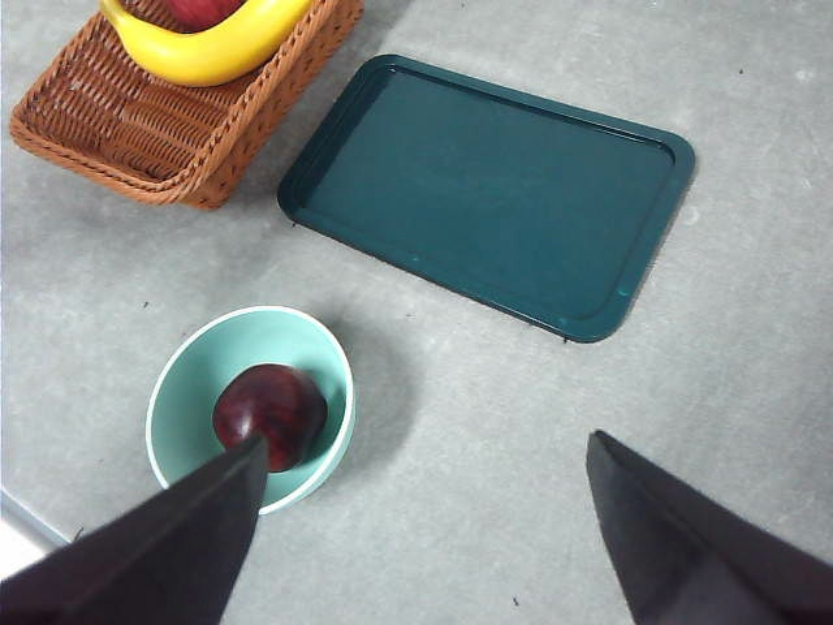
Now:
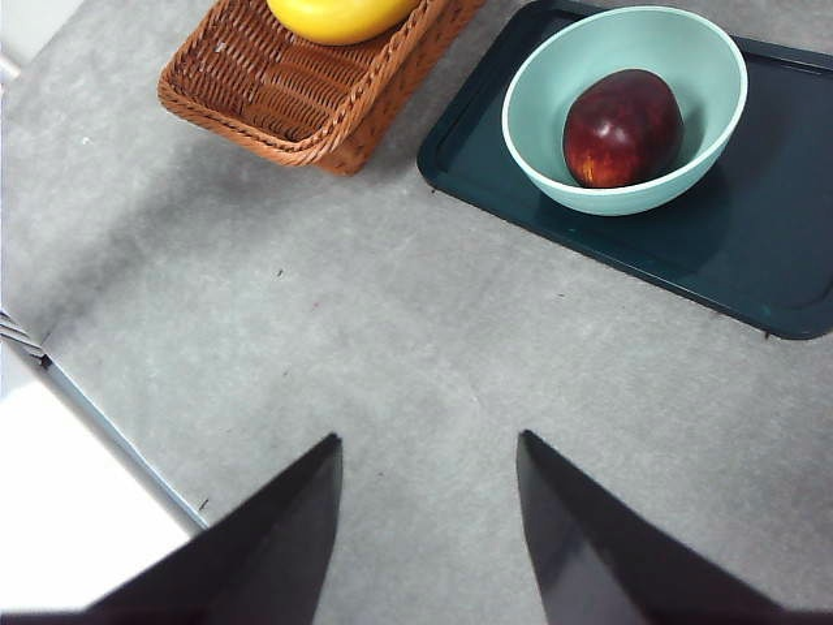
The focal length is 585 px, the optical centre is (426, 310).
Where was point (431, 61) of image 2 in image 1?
[287, 106]
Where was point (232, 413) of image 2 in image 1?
[103, 443]
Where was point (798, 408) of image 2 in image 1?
[588, 396]
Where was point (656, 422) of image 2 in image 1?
[485, 417]
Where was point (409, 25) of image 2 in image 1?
[263, 76]
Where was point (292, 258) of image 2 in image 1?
[157, 290]
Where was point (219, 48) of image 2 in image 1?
[74, 87]
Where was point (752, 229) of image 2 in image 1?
[553, 256]
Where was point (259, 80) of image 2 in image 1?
[117, 116]
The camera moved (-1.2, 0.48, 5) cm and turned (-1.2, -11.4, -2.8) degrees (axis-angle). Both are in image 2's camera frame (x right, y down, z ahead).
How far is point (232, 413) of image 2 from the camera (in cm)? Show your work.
Match in image 1: (103, 443)
Lens distortion: small
Without the rotation = (103, 443) rotated by (1.2, 11.4, 2.8) degrees = (237, 408)
Disparity in x = 237 - 232 = 5 px, too small to triangulate
Depth by eye ≈ 38.0 cm
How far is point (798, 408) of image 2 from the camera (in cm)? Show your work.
Match in image 1: (588, 396)
Lens distortion: small
Without the rotation = (588, 396) rotated by (1.2, 11.4, 2.8) degrees = (717, 401)
Disparity in x = 717 - 798 = -81 px
Pixels from centre = 717 - 426 = 291 px
Depth = (focal length · move right - pixels from centre · move ahead) / disparity = (585 · (-1.2) - 291 · 5) / (-81) = (-702 - 1455) / (-81) = -2157 / (-81) = 26.6 cm
